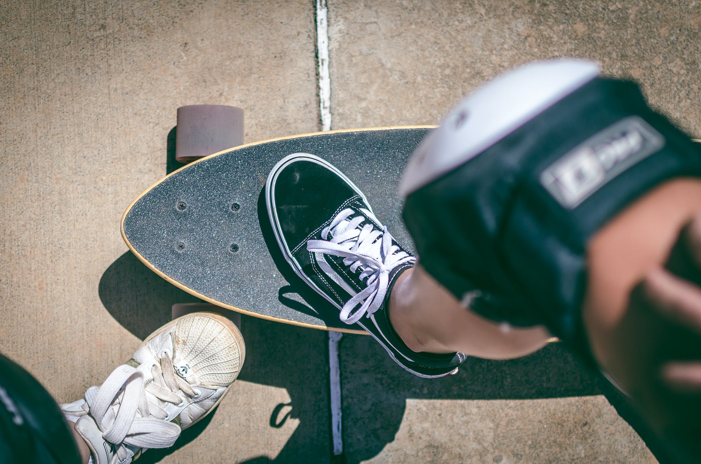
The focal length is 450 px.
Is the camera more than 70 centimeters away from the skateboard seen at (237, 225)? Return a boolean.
False
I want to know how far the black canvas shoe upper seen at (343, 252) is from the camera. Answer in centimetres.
41.8
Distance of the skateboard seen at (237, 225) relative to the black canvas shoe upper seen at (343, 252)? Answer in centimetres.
12.0
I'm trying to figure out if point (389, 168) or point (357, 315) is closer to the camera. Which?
point (357, 315)
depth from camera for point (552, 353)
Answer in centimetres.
49.3
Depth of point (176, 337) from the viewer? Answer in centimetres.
44.6
